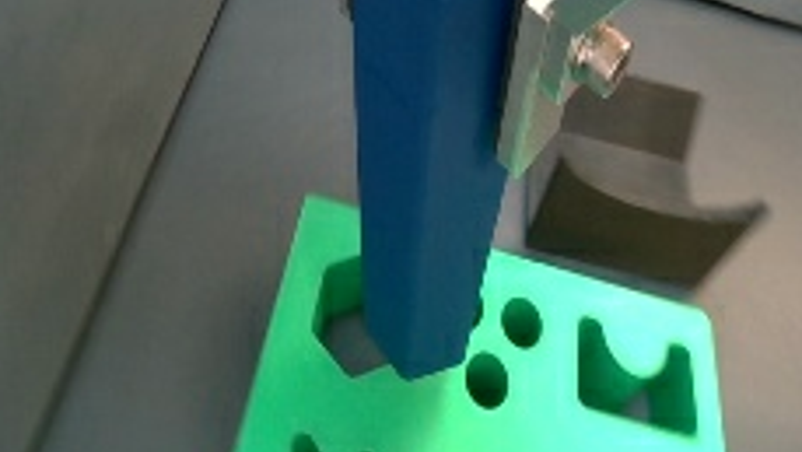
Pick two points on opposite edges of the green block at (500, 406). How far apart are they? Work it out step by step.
Real span ~ 23.4 cm
Endpoints: (250, 406), (716, 406)
Span in pixels = 716 - 250 = 466 px
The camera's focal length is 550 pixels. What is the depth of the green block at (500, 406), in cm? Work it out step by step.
Depth = focal length * real span / span in pixels = 550 * 23.4 / 466 = 27.6 cm
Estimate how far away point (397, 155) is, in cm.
15.6
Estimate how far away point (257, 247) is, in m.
0.35
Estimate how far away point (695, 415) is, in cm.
27.9
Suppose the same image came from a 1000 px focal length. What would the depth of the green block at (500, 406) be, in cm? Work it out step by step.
Depth = focal length * real span / span in pixels = 1000 * 23.4 / 466 = 50.2 cm
